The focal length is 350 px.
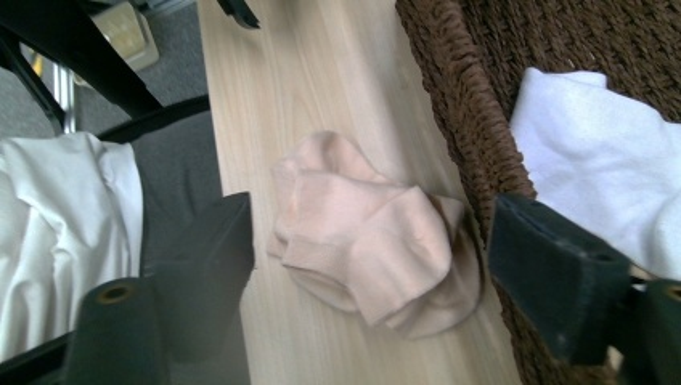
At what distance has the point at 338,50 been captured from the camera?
27.3 cm

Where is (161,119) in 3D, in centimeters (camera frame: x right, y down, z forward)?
(-26.1, -10.6, 50.9)

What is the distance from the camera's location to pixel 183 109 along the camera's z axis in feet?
1.656

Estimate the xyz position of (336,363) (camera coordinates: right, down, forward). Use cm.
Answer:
(-0.2, 10.4, 21.1)

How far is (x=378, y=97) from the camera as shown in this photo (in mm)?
253

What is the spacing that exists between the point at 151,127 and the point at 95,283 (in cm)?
29.2

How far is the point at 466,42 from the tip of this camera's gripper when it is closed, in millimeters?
70

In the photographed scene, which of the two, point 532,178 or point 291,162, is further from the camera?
point 291,162

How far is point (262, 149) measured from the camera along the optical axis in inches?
10.38

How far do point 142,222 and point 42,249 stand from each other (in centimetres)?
8.1

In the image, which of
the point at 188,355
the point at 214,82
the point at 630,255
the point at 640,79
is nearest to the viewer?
the point at 188,355

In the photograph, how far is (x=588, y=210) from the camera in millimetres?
186

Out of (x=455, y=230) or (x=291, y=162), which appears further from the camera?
(x=291, y=162)

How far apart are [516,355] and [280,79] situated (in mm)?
245

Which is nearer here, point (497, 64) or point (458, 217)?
point (458, 217)

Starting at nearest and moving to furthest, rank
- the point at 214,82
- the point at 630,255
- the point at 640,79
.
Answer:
the point at 630,255, the point at 640,79, the point at 214,82

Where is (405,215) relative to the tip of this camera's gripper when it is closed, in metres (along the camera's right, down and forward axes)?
(0.027, 0.007, 0.081)

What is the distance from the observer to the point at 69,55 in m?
0.430

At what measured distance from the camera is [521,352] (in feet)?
0.581

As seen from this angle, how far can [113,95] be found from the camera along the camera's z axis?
20.14 inches

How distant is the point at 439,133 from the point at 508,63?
0.067m

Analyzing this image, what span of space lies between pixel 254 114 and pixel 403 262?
0.552ft

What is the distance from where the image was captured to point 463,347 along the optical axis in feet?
0.647

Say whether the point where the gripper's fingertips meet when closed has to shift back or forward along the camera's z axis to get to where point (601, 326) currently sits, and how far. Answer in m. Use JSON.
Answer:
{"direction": "back", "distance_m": 0.048}

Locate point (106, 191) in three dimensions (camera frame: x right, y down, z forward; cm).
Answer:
(-22.1, 0.0, 32.8)

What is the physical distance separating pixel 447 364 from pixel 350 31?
0.245m

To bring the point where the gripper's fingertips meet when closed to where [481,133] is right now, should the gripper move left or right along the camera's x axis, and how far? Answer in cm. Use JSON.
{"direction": "right", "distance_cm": 4.1}
